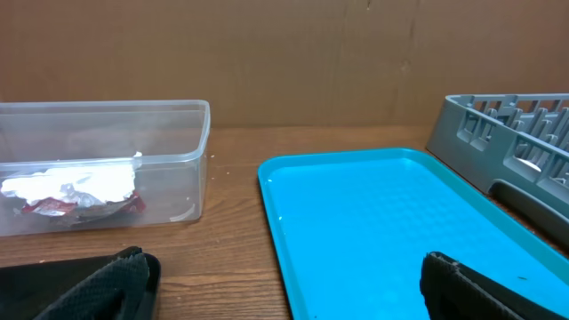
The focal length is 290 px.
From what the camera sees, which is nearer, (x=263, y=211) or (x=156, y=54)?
(x=263, y=211)

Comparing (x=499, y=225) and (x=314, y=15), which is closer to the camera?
(x=499, y=225)

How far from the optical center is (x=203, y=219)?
0.360 m

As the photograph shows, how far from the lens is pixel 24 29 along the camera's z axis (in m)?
0.493

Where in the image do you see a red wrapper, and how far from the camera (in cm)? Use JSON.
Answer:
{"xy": [40, 206], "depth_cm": 31.4}

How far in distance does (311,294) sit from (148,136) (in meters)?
0.341

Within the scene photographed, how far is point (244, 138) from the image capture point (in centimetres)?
56.8

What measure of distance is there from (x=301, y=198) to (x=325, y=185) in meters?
0.052

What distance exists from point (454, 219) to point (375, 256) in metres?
0.140

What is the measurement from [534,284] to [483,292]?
1.048ft

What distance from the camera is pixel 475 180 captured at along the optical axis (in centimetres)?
45.0

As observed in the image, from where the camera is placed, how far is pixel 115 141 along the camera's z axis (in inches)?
17.59

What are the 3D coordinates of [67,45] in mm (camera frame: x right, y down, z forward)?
(-391, -206, 510)

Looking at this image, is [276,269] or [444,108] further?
[444,108]

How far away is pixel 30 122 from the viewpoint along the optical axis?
16.20 inches

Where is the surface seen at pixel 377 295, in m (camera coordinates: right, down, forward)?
(0.087, 0.128, 0.273)

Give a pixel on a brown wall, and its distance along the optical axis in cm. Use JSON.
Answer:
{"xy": [266, 53], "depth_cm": 54.9}

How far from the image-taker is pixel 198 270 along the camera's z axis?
0.293 metres

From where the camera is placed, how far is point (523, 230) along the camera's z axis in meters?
0.343
